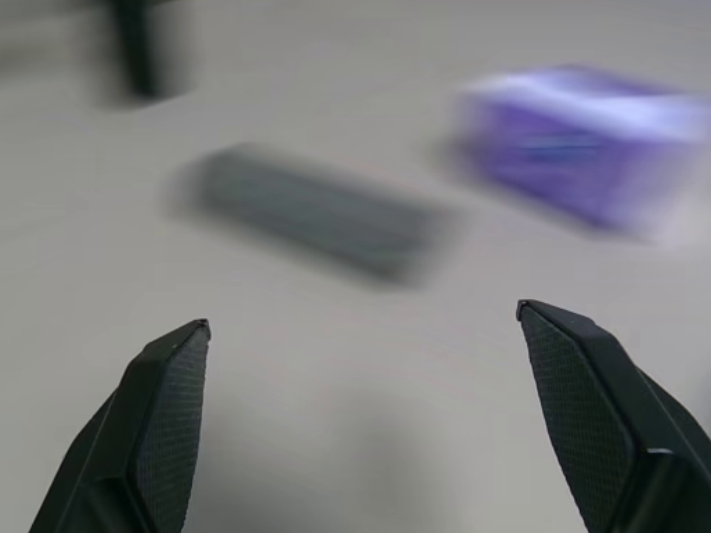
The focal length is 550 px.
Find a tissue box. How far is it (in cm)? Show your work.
Position in the image: (596, 143)
Opposite edges: (567, 211), (603, 73)
Span in pixels = √((603 − 567)² + (211 − 73)²) = 143 px
Actual span ≈ 9.2 cm
Depth = focal length × actual span ÷ span in pixels = 550 × 9.2 ÷ 143 = 35.4 cm
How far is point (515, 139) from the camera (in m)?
0.364
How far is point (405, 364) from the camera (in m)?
0.261
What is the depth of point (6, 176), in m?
0.375
